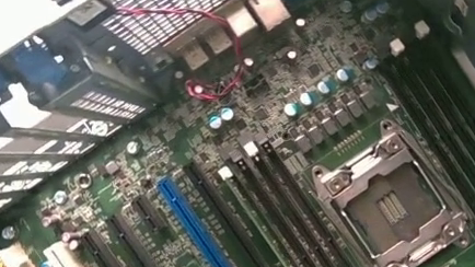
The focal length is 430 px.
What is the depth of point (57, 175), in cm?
29.2
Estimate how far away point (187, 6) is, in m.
0.229
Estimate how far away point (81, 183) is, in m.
0.291
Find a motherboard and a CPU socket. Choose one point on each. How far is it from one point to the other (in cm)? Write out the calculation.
Motherboard: pixel (352, 184), depth ≈ 28.8 cm
CPU socket: pixel (390, 195), depth ≈ 29.6 cm
Difference across the image ≈ 2.8 cm
Depth difference = 29.6 - 28.8 = 0.8 cm
Straight-line distance = sqrt(difference across the image^2 + depth difference^2) = sqrt(2.8^2 + 0.8^2) = 2.9 cm
